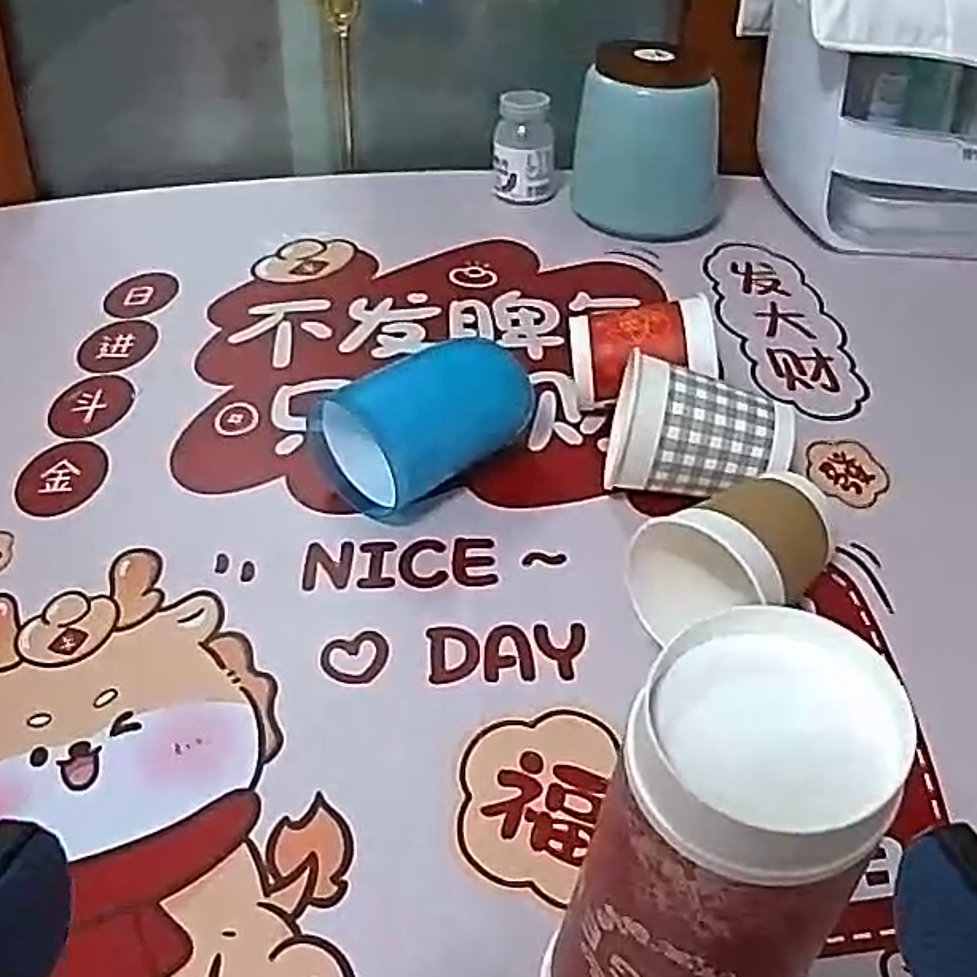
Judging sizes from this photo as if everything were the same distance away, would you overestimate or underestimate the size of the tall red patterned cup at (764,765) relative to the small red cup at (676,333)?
Overestimate
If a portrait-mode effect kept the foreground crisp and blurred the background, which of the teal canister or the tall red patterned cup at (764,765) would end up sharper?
The tall red patterned cup
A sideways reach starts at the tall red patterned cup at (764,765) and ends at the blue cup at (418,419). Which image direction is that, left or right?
Left
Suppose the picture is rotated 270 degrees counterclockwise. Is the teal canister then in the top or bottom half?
Bottom
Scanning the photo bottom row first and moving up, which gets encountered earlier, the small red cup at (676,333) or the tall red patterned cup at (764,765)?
The tall red patterned cup
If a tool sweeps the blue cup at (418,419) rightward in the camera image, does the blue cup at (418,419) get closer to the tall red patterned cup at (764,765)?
Yes
